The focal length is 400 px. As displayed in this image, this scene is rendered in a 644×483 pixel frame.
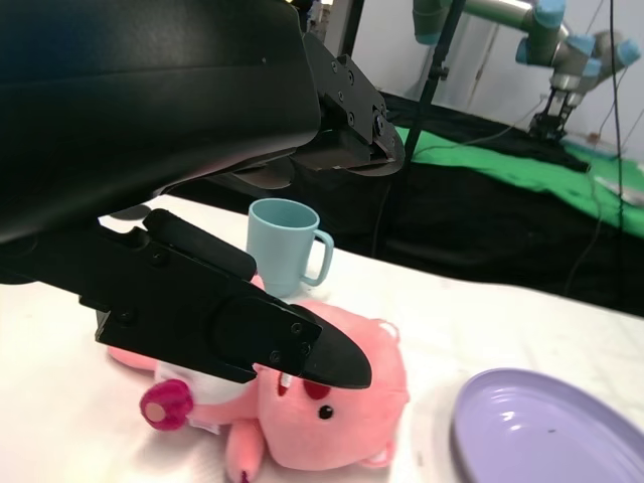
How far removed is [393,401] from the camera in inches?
10.79

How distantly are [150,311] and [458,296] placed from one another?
53.3 cm

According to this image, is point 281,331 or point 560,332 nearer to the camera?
point 281,331

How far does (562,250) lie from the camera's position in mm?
841

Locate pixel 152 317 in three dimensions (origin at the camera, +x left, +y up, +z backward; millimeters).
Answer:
(39, -17, -88)

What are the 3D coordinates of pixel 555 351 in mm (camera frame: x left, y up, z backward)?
(-285, -138, -493)

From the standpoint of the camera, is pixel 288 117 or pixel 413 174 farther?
pixel 413 174

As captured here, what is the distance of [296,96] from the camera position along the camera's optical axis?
0.082m

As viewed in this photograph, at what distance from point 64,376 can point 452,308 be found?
0.437 meters

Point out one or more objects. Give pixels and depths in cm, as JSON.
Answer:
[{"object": "plate", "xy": [543, 434], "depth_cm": 36.3}, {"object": "doll", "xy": [322, 404], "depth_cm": 25.4}]

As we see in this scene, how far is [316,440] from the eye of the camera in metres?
0.255

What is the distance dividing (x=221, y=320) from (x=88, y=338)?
323mm

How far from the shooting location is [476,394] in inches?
15.01

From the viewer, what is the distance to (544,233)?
84.1cm

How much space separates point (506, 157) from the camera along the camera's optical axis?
0.997 meters

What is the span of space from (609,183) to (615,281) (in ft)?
0.915

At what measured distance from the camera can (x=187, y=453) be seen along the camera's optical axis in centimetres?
28.3

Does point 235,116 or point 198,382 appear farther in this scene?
point 198,382
